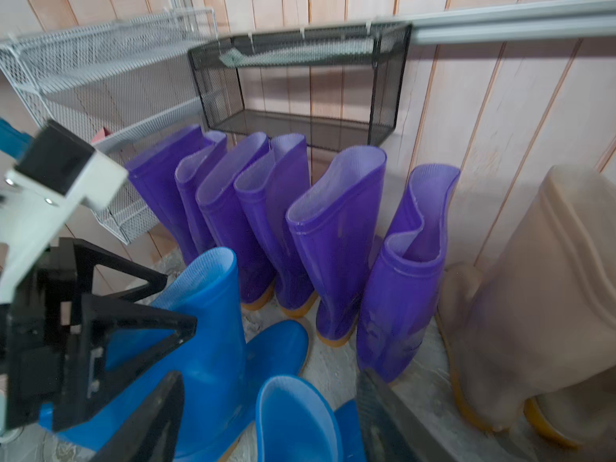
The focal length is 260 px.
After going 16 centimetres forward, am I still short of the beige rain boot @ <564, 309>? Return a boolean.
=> false
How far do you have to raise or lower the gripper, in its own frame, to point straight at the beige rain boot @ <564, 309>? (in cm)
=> 6.1 down
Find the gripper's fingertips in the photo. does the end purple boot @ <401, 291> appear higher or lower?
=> higher
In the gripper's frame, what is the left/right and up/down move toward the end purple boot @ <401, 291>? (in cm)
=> 11.3 right / 5.9 down
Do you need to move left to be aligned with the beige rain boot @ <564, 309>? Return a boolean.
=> false
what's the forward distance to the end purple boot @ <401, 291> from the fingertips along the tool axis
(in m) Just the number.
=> 0.125
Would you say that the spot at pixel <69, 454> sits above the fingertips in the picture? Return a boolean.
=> false
